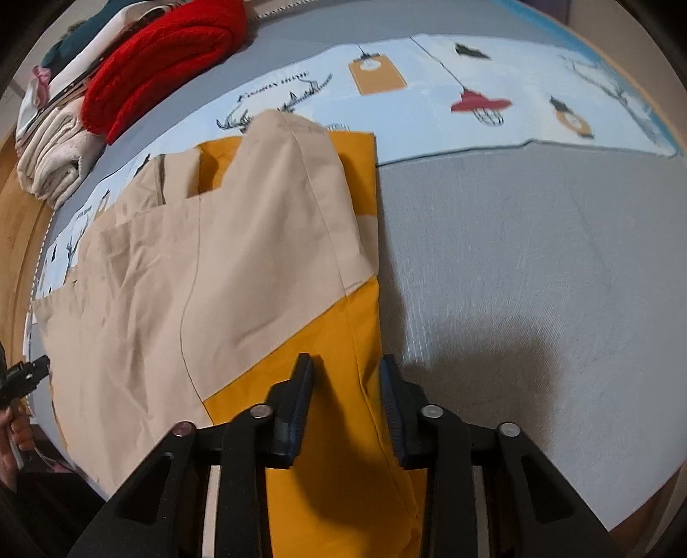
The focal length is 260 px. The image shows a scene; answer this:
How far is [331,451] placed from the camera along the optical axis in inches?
4.44

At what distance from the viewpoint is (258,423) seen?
0.071 m

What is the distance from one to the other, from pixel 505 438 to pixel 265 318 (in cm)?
13.1

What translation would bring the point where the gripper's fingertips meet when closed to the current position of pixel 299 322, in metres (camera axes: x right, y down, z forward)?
(-0.026, -0.019, 0.015)

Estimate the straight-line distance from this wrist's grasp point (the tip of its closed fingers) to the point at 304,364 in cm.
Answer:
2.5

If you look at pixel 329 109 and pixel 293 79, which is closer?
pixel 329 109

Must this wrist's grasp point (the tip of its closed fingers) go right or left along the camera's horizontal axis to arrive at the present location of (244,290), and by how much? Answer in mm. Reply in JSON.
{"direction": "left", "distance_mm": 60}

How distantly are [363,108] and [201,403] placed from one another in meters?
0.313

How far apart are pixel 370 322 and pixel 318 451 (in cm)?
7.1

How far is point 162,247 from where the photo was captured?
19.8cm

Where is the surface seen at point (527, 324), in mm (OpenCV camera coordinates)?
(124, 23, 147)

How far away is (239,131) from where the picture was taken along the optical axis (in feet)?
0.942

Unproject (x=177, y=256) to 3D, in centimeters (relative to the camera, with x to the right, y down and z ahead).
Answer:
(-13.9, -2.9, 18.9)

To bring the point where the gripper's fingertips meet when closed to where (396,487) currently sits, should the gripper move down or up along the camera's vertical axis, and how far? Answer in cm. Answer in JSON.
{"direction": "down", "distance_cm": 6.0}

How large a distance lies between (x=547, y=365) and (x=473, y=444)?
0.120 m

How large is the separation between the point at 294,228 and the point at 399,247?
0.250 ft

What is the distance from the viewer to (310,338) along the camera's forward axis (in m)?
0.139

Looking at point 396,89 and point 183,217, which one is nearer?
point 183,217

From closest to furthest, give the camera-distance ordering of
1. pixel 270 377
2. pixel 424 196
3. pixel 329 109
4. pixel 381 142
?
1. pixel 270 377
2. pixel 424 196
3. pixel 381 142
4. pixel 329 109

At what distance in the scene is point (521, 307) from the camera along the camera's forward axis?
152 millimetres

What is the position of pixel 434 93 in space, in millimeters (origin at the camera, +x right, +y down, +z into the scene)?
(102, -224, 227)

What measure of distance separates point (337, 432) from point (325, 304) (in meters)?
0.068

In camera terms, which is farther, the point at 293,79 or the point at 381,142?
the point at 293,79

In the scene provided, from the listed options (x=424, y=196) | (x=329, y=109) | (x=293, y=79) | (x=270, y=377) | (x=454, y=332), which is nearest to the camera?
(x=270, y=377)

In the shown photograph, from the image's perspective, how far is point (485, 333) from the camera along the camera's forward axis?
0.154 meters

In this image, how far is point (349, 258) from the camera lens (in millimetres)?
149

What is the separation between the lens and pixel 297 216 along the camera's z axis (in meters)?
0.158
